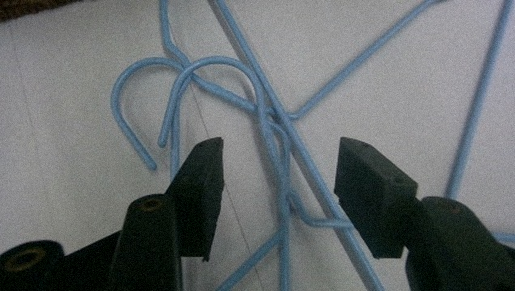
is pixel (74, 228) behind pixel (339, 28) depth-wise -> nope
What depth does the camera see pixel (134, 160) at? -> The camera is separated from pixel (134, 160) by 5.7 inches.
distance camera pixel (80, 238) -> Looking through the camera, pixel (80, 238) is about 5.4 inches away.
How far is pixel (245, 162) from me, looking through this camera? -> The estimated depth of pixel (245, 162) from the camera is 5.8 inches.
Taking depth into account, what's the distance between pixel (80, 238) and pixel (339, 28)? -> Straight-line distance, pixel (80, 238) to pixel (339, 28): 7.6 inches.
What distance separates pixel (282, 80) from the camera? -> Measured from the camera, pixel (282, 80) is 6.2 inches away.
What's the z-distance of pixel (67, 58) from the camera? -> In camera coordinates, pixel (67, 58) has a depth of 6.1 inches.
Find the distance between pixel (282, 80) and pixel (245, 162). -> The estimated distance from pixel (245, 162) to pixel (282, 80) is 2.1 inches.
